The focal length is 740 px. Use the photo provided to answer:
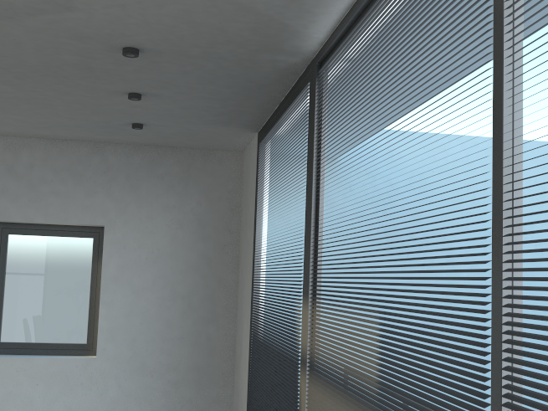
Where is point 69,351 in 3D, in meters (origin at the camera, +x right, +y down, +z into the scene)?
(-1.73, 1.24, 6.32)

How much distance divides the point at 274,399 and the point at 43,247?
297 centimetres

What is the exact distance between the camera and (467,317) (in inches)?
68.4

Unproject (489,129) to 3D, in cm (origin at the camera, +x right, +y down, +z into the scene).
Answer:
(51, -18, 174)

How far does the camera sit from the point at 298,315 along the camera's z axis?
3.70 m

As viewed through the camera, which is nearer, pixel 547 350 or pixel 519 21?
pixel 547 350

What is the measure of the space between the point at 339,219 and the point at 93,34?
4.78 ft

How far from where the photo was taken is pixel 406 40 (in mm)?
2372

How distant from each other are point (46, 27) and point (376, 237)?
186 centimetres

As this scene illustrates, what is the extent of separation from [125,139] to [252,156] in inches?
42.5

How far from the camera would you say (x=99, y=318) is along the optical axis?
20.3 ft

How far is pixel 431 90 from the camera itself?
2.03 m

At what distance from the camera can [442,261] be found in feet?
6.49

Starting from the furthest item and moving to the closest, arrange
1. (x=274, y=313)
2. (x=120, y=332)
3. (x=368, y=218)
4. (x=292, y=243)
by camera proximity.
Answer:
(x=120, y=332)
(x=274, y=313)
(x=292, y=243)
(x=368, y=218)

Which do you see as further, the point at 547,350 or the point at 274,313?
the point at 274,313

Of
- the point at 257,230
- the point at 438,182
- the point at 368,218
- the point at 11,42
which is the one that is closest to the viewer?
the point at 438,182

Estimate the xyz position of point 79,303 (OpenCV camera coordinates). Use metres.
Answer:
(-1.66, 0.84, 6.39)

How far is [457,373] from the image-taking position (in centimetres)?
176

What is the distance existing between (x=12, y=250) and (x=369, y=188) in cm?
447

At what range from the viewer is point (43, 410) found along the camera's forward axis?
19.9 ft

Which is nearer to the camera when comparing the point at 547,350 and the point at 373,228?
the point at 547,350

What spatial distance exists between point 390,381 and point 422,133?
2.49ft

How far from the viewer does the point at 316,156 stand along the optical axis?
3.58 meters
